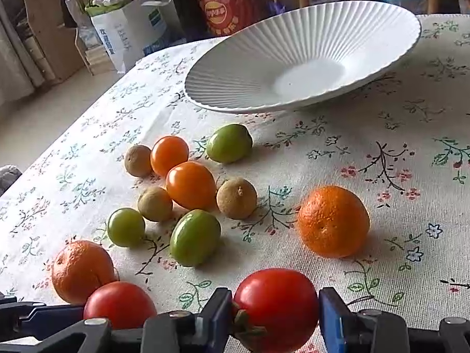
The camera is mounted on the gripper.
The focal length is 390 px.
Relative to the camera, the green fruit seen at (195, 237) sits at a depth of 212 mm.
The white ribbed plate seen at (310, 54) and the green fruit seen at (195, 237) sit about 229 mm from each other.
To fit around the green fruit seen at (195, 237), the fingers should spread 34 mm.
